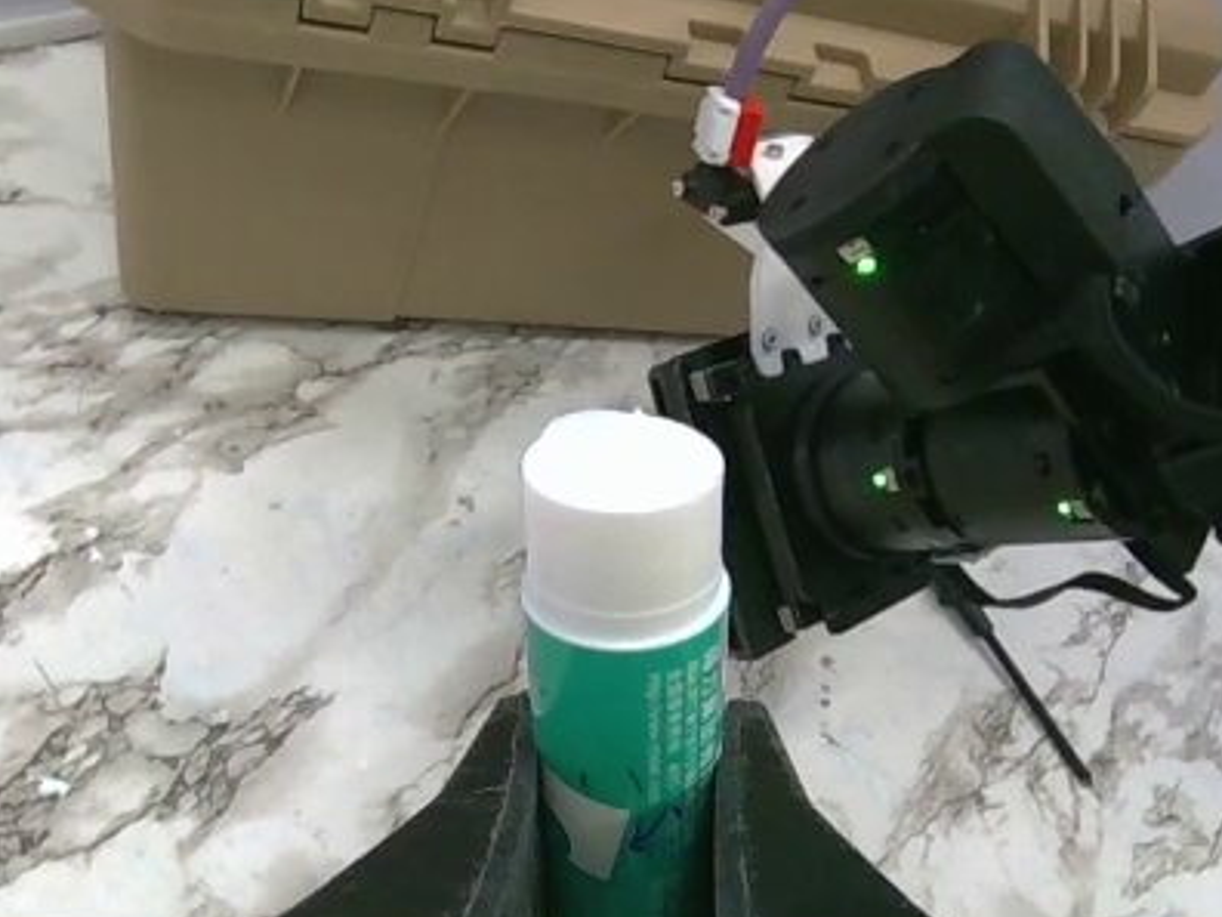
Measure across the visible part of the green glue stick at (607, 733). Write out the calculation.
Actual size ≈ 1.8 cm
Edge pixels: (535, 735), (723, 730)
Size in the image = √((723 − 535)² + (735 − 730)²) = 188 px
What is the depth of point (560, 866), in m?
0.09
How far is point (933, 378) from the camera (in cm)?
29.3
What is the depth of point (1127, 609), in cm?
61.6
